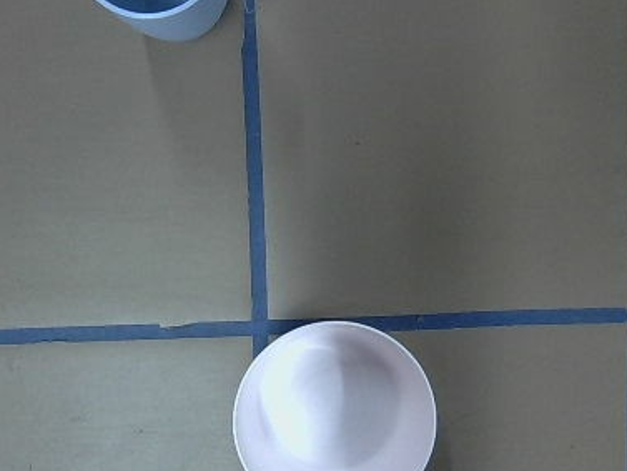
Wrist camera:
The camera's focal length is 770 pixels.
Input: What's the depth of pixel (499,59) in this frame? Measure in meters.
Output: The camera is 0.487 m from pixel (499,59).
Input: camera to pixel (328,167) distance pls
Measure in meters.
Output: About 0.486 m.
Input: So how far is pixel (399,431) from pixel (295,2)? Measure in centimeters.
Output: Around 27.3 cm, point to point.
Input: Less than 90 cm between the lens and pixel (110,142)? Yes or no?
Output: Yes.
